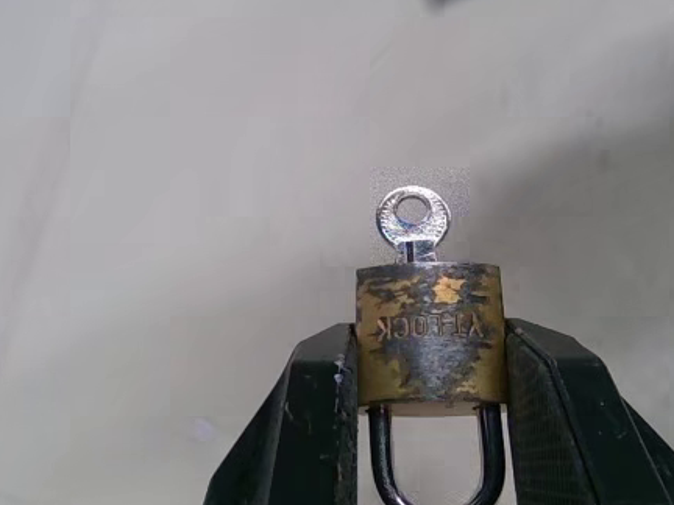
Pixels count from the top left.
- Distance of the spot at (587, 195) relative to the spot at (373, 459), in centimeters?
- approx. 9.7 centimeters
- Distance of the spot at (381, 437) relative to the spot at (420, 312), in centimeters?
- approx. 2.1 centimeters
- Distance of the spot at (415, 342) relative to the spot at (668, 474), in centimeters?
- approx. 4.0 centimeters
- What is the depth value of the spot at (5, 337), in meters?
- approx. 0.224 meters
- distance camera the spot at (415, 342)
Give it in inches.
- approx. 3.6 inches
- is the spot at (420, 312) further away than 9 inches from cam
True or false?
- false
